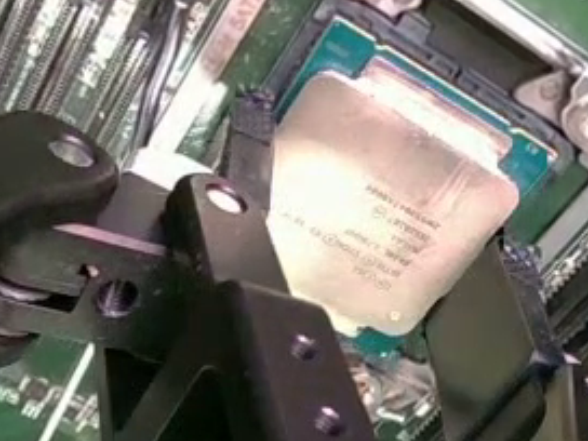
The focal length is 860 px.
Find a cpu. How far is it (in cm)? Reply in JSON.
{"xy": [381, 215], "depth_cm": 14.7}
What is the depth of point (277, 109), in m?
0.14
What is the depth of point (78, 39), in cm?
14.2
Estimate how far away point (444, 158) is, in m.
0.14
